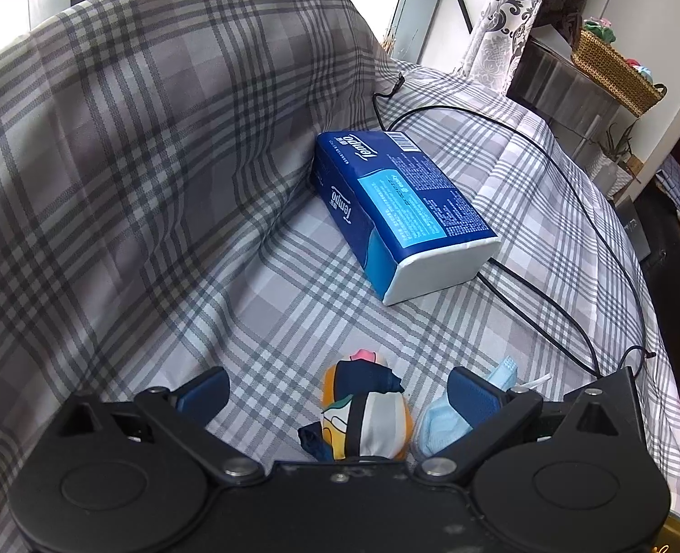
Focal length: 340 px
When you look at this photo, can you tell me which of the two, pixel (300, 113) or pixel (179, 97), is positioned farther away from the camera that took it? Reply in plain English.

Pixel (300, 113) is further.

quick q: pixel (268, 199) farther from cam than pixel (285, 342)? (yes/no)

Yes

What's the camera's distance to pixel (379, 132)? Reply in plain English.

It's roughly 30 cm from the lens.

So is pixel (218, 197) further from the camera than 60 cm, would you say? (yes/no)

No

